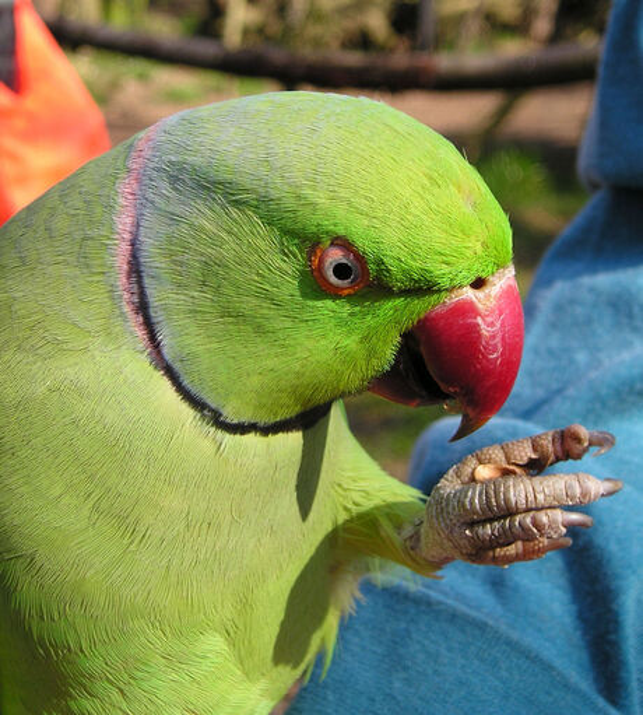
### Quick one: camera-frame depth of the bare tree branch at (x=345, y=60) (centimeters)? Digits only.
126.0

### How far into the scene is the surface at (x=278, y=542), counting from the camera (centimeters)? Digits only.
43.6

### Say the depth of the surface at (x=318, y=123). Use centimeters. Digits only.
38.3

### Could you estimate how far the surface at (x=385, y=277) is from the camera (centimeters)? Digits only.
38.1

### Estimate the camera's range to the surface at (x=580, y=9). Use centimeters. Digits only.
172.1

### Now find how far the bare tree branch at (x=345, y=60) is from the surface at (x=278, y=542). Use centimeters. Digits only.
90.0

